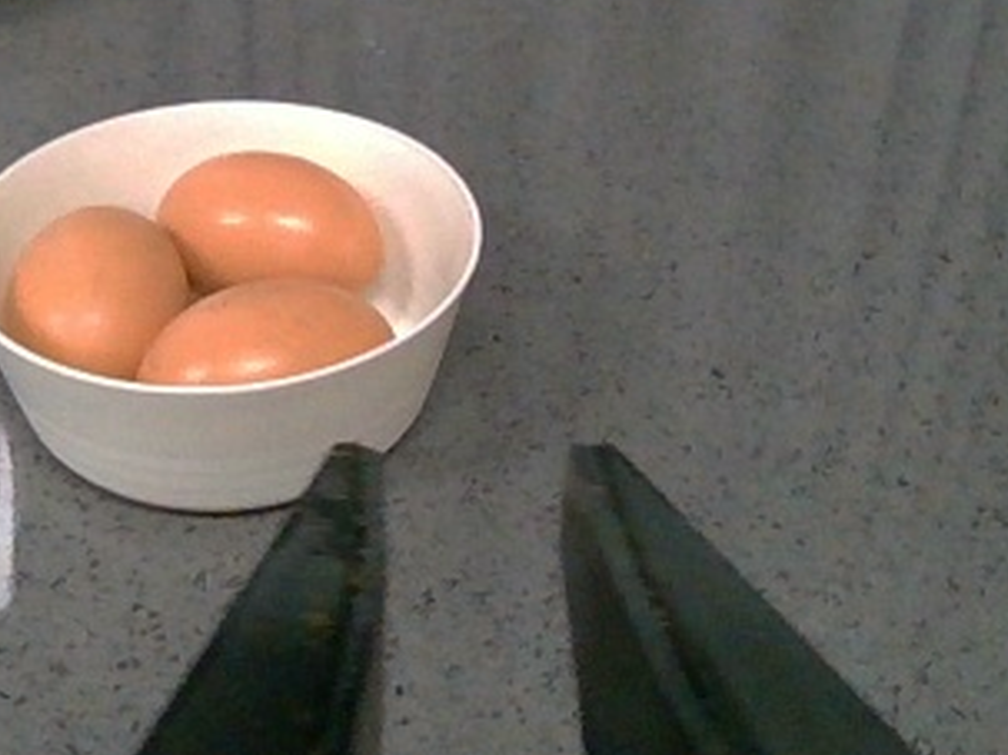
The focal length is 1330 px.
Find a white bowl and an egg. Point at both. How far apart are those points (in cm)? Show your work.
White bowl: pixel (247, 447), depth: about 26.4 cm
Egg: pixel (101, 284), depth: about 29.0 cm
Difference in the image plane: about 4.5 cm
Depth difference = 29.0 - 26.4 = 2.6 cm
Straight-line distance = sqrt(difference in the image plane^2 + depth difference^2) = sqrt(4.5^2 + 2.6^2) = 5.2 cm
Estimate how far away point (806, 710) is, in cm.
7.0
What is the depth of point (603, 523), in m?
0.09
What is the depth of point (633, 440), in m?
0.30
